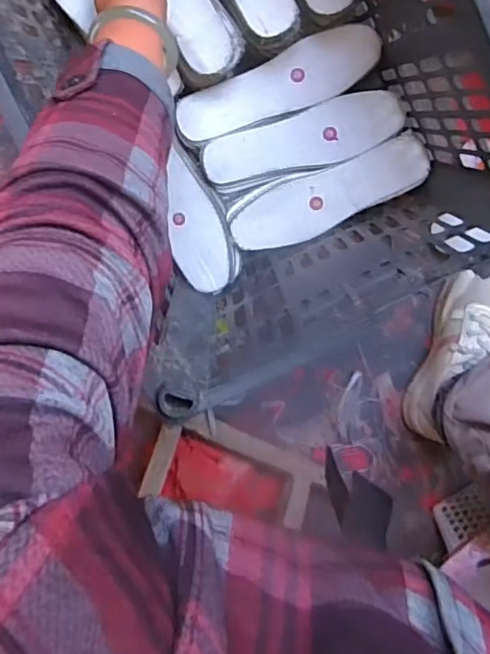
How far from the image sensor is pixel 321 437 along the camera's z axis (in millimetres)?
782

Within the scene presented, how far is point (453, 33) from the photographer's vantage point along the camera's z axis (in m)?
0.387

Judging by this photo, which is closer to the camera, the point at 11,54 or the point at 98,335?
the point at 98,335

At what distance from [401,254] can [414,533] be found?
0.460 metres

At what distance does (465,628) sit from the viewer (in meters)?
0.276

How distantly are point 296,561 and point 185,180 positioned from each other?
41.5 cm

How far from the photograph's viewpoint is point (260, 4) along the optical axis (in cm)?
49.0

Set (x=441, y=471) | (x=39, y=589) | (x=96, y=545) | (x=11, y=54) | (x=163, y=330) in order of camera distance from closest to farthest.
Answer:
(x=39, y=589) → (x=96, y=545) → (x=11, y=54) → (x=163, y=330) → (x=441, y=471)

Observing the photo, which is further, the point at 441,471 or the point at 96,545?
the point at 441,471

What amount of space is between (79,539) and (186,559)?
0.059m

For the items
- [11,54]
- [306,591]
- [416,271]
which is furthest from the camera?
[416,271]

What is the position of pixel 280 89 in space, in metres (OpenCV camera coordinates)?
(0.040, -0.264, 0.564)

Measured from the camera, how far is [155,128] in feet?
1.137

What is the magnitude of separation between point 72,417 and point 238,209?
427mm

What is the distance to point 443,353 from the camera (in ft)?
2.227

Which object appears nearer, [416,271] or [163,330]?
[416,271]

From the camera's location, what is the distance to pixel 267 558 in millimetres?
272

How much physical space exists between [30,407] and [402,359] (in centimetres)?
61.4

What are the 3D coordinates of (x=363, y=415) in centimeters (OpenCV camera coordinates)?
(15.4, 10.0, 77.4)

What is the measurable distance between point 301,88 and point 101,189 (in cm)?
36.1

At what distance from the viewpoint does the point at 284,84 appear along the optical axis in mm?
562

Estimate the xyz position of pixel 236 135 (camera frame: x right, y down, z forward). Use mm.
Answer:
(-10, -212, 571)

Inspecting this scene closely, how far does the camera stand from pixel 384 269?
18.68 inches
